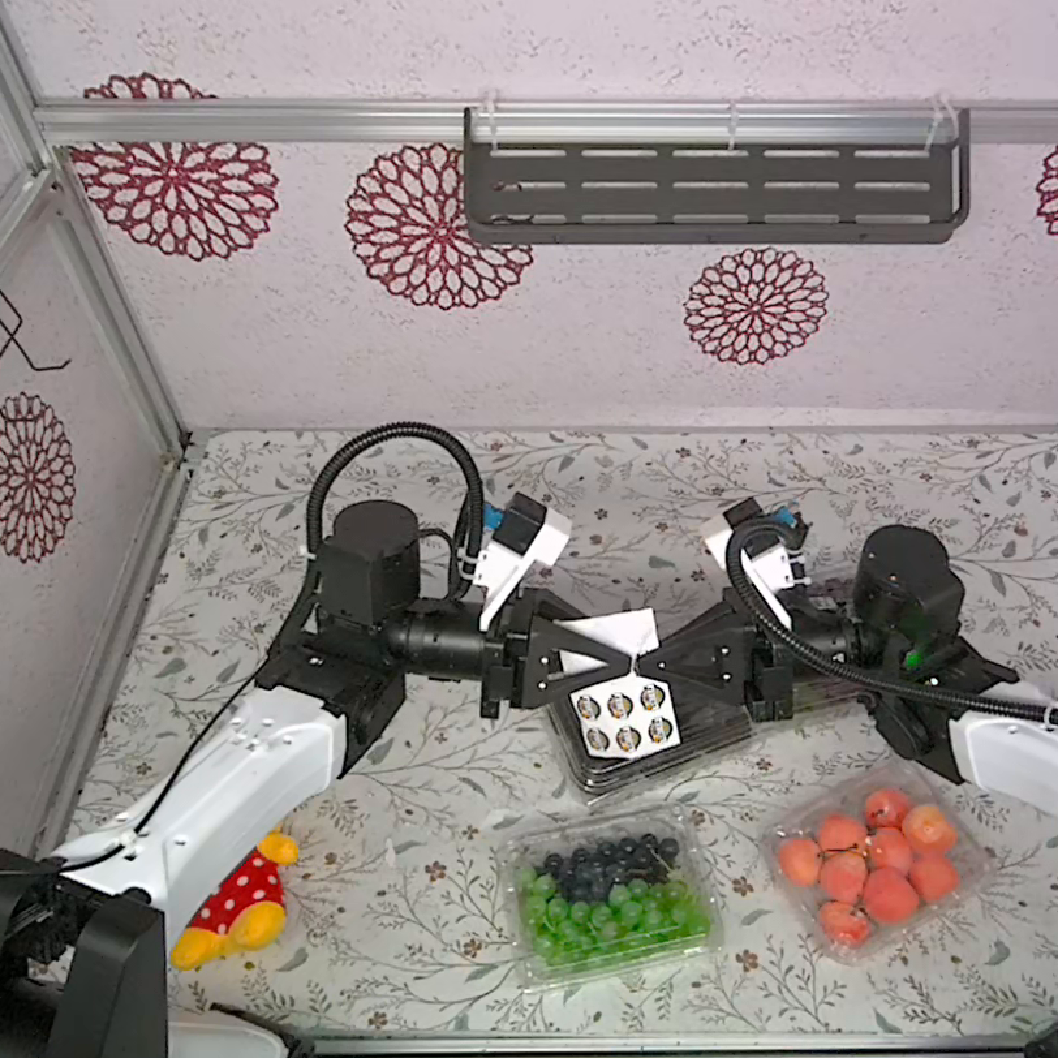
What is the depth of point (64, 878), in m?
0.447
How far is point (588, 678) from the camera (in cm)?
69.0
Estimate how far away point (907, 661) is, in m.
0.660
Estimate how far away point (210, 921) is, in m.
0.804
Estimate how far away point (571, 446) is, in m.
1.231
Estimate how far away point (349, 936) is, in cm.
84.9
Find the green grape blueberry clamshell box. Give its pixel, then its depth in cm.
(602, 899), 82.4 cm
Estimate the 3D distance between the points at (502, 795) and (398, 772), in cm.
10.6
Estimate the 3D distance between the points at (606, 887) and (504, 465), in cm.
56.5
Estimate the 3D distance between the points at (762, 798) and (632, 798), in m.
0.125
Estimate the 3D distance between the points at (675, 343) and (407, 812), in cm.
62.9
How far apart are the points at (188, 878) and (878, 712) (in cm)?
43.9
